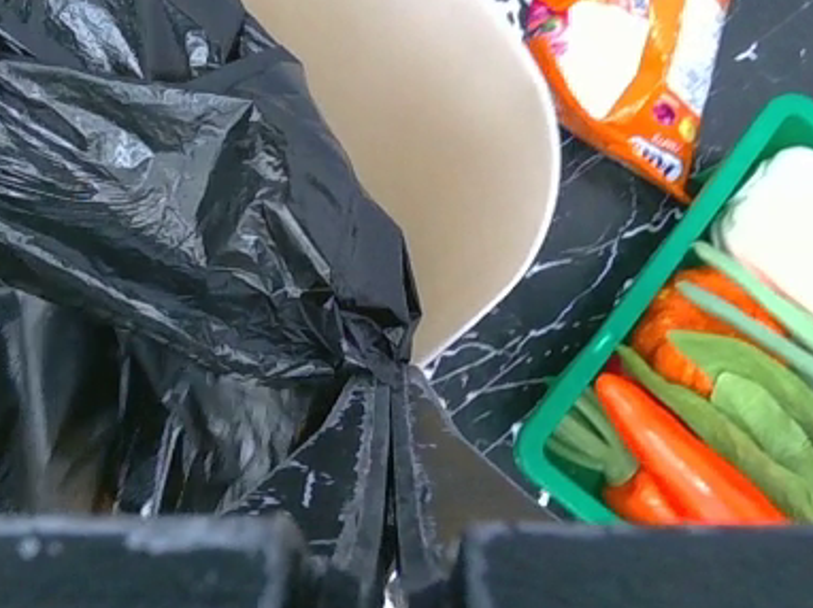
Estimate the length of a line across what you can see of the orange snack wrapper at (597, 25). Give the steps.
Actual span ≈ 10.8 cm
Opposite edges: (528, 10), (715, 52)
Span in the image = √((715 − 528)² + (52 − 10)²) = 192 px
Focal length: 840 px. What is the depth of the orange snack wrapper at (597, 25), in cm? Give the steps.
Depth = focal length × actual span ÷ span in the image = 840 × 10.8 ÷ 192 = 47.2 cm
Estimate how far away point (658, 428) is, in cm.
39.9
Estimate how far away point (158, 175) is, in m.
0.142
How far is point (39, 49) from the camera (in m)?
0.148
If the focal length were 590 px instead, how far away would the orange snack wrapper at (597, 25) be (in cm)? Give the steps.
Depth = focal length × actual span ÷ span in the image = 590 × 10.8 ÷ 192 = 33.2 cm
